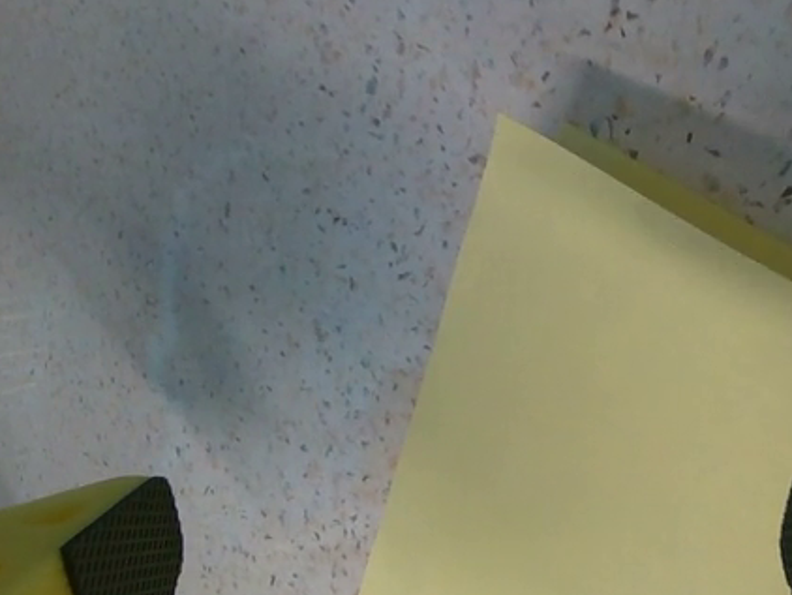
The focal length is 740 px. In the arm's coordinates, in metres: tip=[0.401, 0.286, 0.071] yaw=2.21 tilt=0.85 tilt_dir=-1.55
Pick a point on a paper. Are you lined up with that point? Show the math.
Paper: at (631, 387)
Spot straight below the gripper: (685, 426)
Offset right in the image ~ -0.010 m
Offset up in the image ~ 0.006 m
Image right, in the arm's axes = (cos(yaw), sin(yaw)) = (cos(2.21), sin(2.21)) = (-0.597, 0.803)
Image up, in the arm's axes = (-sin(yaw), cos(yaw)) = (-0.803, -0.597)
Move = offset right * image right + offset up * image up = -0.010 * (-0.597, 0.803) + 0.006 * (-0.803, -0.597) = (0.001, -0.012) m
Goal = tip + move = (0.401, 0.286) + (0.001, -0.012) = (0.402, 0.274) m
Distance to move = sqrt(0.001**2 + (-0.012)**2) = 0.012 m
Lined up (within 0.02 m)? 0.012 < 0.02, so yes
